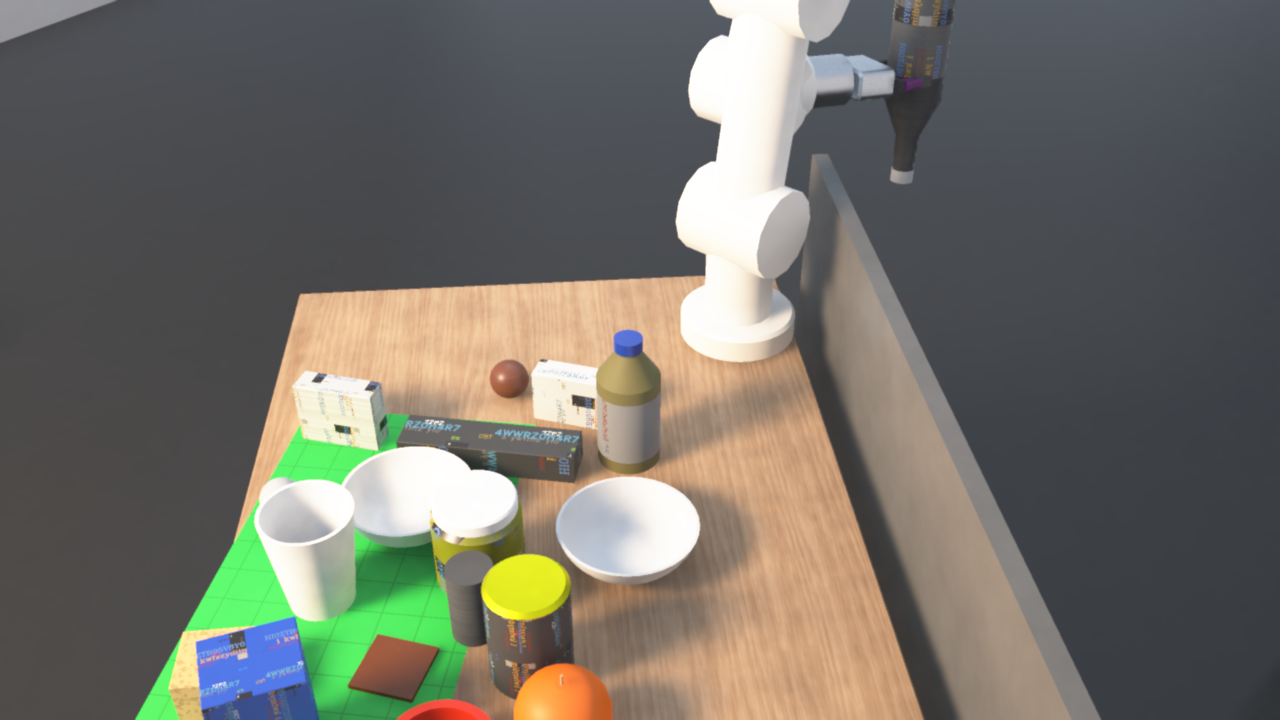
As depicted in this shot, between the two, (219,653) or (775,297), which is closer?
(219,653)

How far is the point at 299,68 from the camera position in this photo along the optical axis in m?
4.16

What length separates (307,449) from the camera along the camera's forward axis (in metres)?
1.31

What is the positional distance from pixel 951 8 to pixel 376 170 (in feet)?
7.58

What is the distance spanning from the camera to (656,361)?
1.44 metres

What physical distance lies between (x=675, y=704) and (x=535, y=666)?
0.417 ft

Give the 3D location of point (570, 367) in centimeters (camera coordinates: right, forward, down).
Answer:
(-7.7, 132.8, 0.8)

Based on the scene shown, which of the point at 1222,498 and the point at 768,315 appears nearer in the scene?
the point at 768,315

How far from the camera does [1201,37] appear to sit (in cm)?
439.5

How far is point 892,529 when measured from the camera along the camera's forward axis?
1241 mm

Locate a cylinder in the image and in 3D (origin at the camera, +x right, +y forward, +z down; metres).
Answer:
(467, 596), at (-0.150, 1.047, 0.205)

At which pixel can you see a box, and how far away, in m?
(565, 393), 1.321 m

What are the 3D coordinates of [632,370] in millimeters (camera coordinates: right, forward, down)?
(-8, 1215, 11)

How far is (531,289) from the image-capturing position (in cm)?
157.6

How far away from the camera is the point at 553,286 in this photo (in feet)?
5.19

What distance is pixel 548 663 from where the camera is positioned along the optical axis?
39.71 inches

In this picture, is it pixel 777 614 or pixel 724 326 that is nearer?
pixel 777 614

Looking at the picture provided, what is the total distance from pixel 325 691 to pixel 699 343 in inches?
24.09

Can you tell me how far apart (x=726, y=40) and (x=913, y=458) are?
24.37 inches
